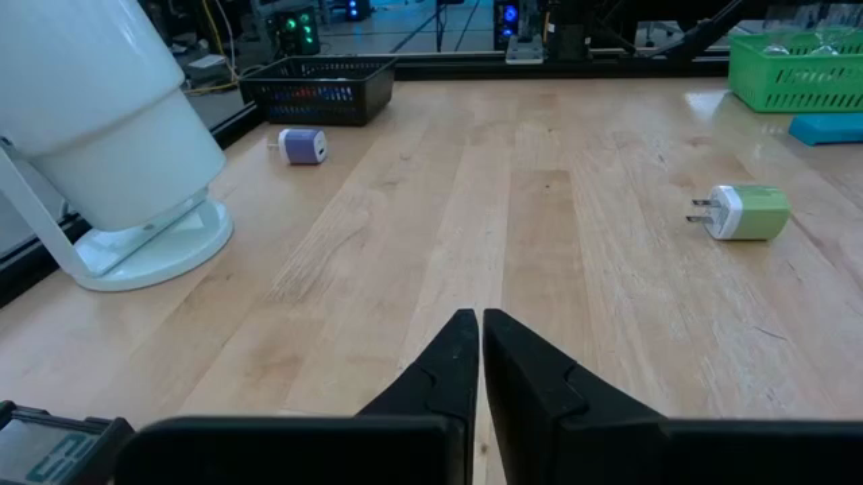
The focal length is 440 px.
- How far ahead, along the approach direction, is the green-and-white plug block located at <747, 214> from the gripper fingers? Report lengths in centimeters. Roughly is fine. Write numbers in words.
- Fifteen centimetres.
- Tell me the sideways distance I'd have to cover to line up with the green-and-white plug block located at <747, 214>. Report lengths in centimeters. Roughly is fine. Write numbers in words.
- Right by seventeen centimetres.
